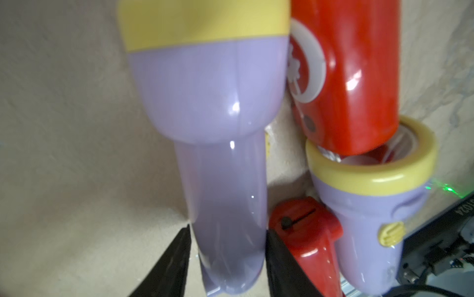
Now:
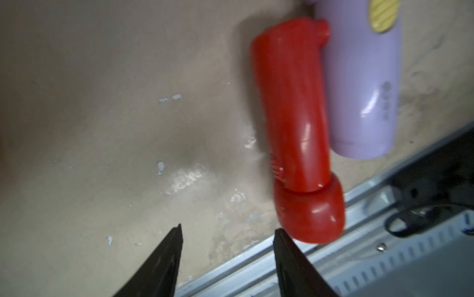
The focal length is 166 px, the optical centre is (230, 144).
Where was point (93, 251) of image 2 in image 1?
out of view
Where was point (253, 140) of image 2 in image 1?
hidden
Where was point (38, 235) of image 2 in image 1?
out of view
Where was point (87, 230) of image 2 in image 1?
out of view
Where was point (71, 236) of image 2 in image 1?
out of view
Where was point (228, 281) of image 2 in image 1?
out of view
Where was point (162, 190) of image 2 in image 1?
out of view
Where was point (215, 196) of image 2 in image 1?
out of view
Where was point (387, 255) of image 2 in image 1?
out of view
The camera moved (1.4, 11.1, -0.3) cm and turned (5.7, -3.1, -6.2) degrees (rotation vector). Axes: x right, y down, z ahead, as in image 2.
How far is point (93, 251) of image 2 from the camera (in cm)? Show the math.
In image 1: out of view, so can't triangulate
Depth by eye ≈ 14.0 cm
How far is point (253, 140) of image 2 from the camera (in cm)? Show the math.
In image 1: hidden, so can't triangulate
Depth by eye ≈ 12.4 cm
